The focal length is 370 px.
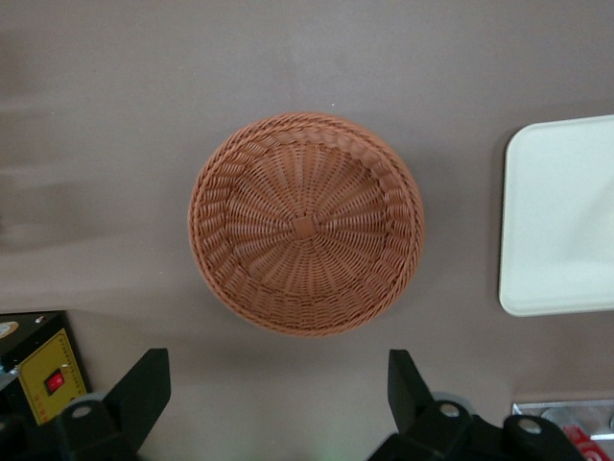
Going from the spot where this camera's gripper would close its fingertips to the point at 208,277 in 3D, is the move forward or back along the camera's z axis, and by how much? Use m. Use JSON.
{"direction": "forward", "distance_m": 0.322}

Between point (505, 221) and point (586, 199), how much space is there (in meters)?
0.105

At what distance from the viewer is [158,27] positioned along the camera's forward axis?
1.462 ft

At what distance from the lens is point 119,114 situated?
1.578ft

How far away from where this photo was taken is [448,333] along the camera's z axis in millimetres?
558

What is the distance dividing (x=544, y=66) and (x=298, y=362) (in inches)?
20.49

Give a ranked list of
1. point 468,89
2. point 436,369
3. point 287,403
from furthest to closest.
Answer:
point 287,403 > point 436,369 > point 468,89

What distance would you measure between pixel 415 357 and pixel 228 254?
327 mm

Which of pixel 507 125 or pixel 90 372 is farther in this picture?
pixel 90 372

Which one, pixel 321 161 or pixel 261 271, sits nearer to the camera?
pixel 321 161

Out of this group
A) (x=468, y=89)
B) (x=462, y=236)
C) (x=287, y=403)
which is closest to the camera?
(x=468, y=89)

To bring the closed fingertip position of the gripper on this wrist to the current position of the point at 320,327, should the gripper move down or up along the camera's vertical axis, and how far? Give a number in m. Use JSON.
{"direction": "down", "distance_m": 0.074}

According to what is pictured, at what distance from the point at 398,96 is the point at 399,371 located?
40.1 centimetres

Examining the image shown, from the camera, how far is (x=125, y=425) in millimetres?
113

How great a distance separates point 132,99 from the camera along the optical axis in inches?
18.65

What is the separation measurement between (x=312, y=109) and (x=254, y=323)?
0.952ft

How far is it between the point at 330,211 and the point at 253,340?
244 mm

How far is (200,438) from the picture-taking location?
65.3cm

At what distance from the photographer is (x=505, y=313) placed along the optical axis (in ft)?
1.780

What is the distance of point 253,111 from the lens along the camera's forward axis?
1.543 ft

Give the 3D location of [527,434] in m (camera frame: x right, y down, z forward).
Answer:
(0.054, 0.049, 0.092)

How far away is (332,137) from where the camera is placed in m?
0.443

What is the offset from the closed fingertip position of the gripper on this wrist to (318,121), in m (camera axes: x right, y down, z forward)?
(0.021, -0.179, 0.250)

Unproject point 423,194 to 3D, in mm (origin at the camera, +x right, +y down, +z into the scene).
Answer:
(151, -54, 492)

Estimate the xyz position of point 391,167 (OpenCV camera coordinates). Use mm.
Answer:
(94, -77, 424)

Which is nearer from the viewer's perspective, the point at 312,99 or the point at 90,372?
the point at 312,99

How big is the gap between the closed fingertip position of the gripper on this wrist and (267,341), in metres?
0.436
